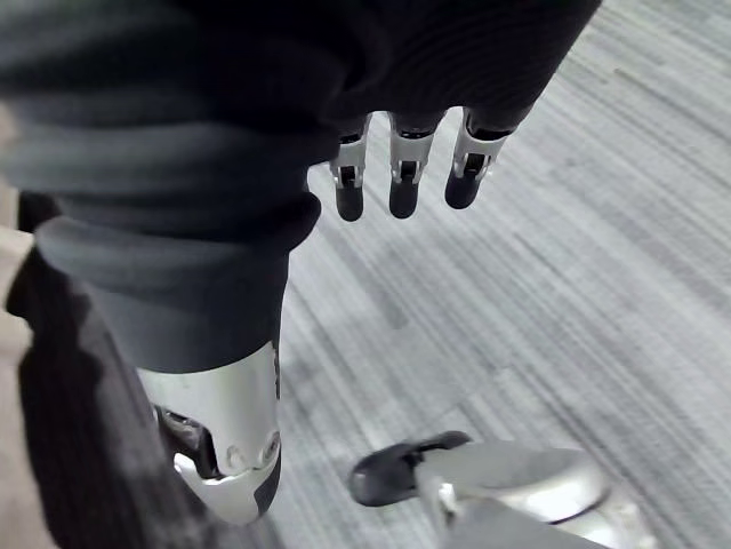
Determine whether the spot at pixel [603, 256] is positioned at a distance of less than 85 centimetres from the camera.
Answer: Yes
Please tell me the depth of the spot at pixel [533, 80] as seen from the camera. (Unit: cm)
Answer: 8.5 centimetres
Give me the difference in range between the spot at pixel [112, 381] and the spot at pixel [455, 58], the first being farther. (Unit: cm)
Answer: 54.9 centimetres
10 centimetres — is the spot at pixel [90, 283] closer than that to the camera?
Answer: Yes
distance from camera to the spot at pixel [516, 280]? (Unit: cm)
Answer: 57.1 centimetres
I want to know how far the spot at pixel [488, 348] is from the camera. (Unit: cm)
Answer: 53.9 centimetres
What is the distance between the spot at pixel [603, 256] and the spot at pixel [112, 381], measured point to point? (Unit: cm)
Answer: 87.0 centimetres
